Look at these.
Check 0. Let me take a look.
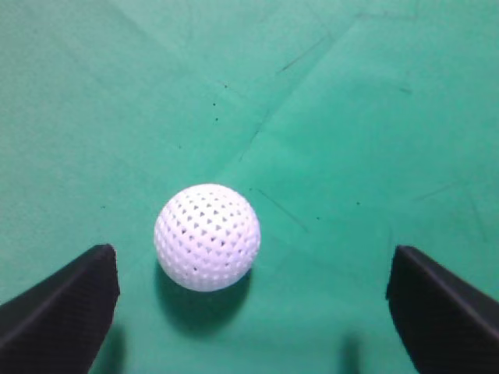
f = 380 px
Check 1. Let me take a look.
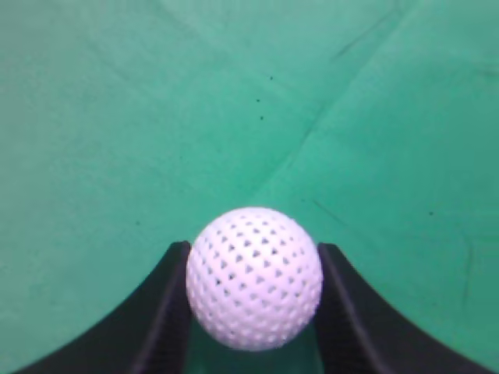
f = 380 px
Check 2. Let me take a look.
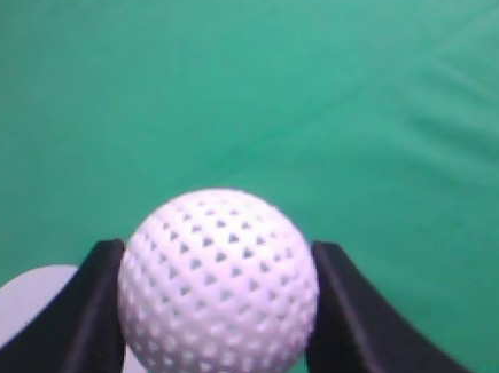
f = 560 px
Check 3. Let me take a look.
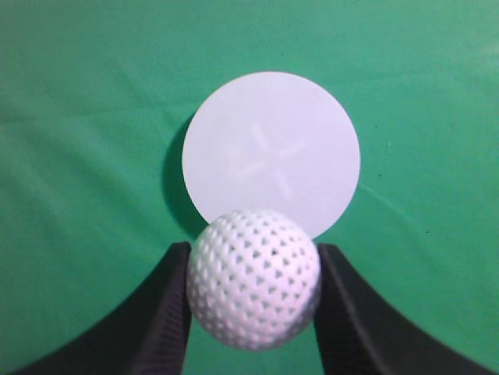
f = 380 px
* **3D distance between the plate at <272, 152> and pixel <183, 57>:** 9.8 cm
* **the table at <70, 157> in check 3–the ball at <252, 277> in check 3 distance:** 24.5 cm
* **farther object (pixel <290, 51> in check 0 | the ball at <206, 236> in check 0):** pixel <290, 51> in check 0
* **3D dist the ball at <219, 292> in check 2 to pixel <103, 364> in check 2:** 2.2 cm
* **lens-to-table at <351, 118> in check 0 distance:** 18.4 cm
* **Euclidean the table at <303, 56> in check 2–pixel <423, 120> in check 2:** 8.3 cm
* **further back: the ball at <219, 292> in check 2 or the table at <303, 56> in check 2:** the table
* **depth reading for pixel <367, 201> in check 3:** 25.5 cm
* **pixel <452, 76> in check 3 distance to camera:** 25.1 cm
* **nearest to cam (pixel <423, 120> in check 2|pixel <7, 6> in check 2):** pixel <423, 120> in check 2
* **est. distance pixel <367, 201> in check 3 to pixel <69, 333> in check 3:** 23.3 cm
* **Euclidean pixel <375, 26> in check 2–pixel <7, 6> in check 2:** 27.6 cm
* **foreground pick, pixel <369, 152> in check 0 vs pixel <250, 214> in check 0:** pixel <250, 214> in check 0
